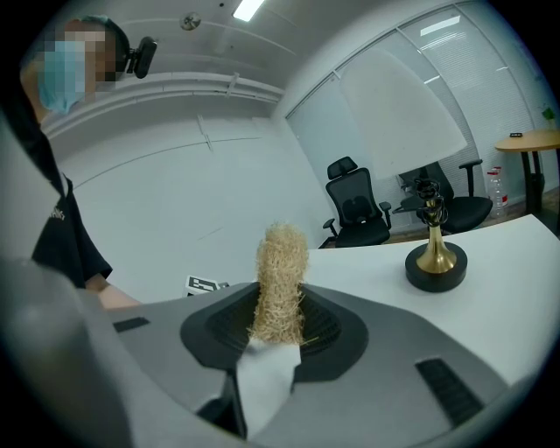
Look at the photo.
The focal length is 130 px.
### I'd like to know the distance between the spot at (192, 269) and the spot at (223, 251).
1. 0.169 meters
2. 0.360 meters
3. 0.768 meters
2

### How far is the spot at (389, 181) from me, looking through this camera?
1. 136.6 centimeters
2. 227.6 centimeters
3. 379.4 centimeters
1

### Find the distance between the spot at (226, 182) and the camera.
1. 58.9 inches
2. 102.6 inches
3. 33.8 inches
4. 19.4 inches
1

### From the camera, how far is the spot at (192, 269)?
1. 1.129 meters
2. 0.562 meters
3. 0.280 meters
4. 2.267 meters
1

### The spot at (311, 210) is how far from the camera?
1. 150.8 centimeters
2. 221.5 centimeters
2

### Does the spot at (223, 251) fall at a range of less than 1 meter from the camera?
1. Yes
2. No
2

